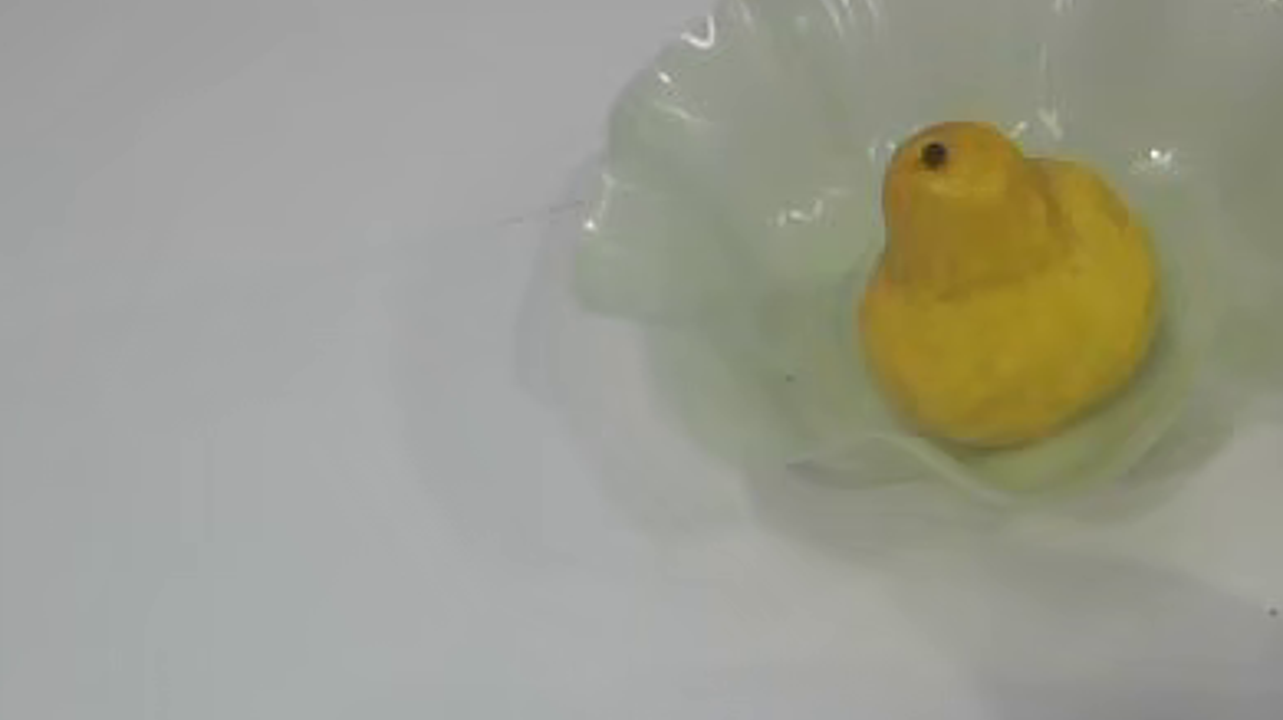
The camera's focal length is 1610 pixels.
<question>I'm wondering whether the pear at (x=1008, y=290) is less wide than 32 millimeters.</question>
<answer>No</answer>
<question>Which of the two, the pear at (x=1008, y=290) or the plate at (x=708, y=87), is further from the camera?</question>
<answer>The plate is further away.</answer>
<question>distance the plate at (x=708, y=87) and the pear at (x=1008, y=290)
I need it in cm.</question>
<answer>Roughly 13.0 centimeters.</answer>
